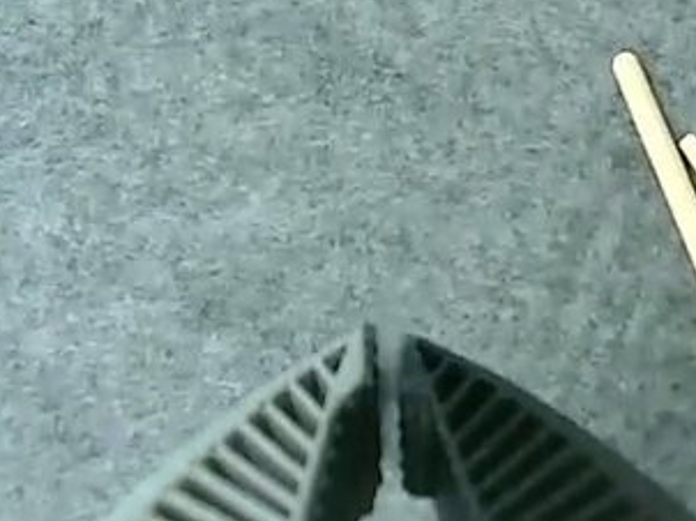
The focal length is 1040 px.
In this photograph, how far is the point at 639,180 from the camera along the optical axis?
206 mm

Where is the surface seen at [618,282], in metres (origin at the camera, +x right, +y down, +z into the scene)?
(0.053, 0.004, 0.201)

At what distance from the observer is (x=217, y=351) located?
21.5cm

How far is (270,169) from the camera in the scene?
0.225m

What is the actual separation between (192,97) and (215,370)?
0.062 m

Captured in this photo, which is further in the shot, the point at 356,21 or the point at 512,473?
the point at 356,21

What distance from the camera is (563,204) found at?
0.208 m

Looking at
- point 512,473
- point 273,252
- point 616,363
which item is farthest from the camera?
point 273,252

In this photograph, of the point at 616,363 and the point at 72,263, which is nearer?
the point at 616,363

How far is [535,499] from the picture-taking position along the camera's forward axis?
102 millimetres

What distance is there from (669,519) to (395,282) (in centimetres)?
12.0

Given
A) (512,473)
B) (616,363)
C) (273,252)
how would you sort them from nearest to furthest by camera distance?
(512,473)
(616,363)
(273,252)

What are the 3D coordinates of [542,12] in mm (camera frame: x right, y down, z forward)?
(42, -54, 222)

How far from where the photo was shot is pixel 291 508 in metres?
0.102

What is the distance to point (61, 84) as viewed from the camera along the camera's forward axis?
0.800 feet

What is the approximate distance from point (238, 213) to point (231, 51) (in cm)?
3.9

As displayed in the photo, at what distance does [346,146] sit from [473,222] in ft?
0.108

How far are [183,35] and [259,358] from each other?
79 millimetres

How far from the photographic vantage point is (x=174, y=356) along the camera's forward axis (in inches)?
8.56

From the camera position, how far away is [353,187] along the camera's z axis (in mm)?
220

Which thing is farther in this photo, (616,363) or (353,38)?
(353,38)

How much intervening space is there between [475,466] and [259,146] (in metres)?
0.132

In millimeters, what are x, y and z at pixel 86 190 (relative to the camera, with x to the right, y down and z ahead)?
(-57, -16, 234)
